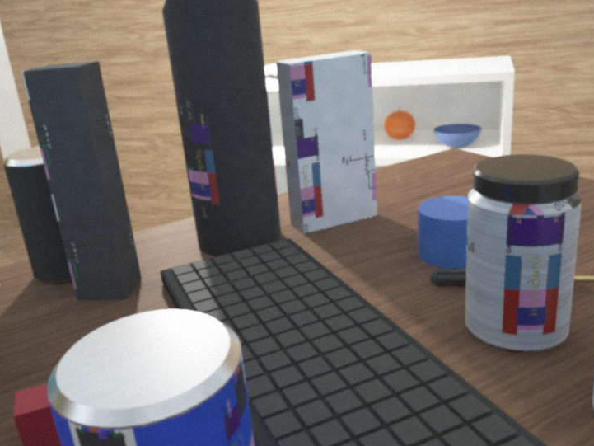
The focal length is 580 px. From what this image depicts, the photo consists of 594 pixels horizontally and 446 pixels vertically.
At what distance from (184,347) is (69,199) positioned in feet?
0.97

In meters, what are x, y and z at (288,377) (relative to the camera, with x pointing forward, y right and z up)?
(0.356, -0.005, -0.094)

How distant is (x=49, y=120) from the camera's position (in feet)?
1.48

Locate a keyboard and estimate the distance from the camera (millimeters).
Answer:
(342, 370), 358 millimeters

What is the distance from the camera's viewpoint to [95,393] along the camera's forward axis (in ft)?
0.67

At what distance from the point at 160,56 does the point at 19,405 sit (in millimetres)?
2663

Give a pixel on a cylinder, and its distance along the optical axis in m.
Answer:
(443, 232), 0.500 m

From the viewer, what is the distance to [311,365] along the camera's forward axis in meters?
0.37

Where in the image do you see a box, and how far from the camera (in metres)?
[84, 177], 0.466 metres

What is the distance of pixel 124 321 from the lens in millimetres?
249

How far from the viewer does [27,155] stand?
0.52 metres

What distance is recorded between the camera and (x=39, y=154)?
0.52m

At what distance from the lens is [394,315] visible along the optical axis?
446 mm

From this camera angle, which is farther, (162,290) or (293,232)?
(293,232)

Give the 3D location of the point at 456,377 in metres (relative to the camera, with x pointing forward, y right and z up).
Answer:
(0.349, 0.095, -0.092)

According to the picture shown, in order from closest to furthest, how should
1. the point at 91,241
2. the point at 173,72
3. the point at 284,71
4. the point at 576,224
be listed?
the point at 576,224 < the point at 91,241 < the point at 173,72 < the point at 284,71

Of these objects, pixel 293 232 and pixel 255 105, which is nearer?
pixel 255 105

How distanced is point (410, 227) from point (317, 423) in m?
0.32

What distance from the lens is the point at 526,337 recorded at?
14.86 inches

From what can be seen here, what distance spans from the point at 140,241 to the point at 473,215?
1.251 ft
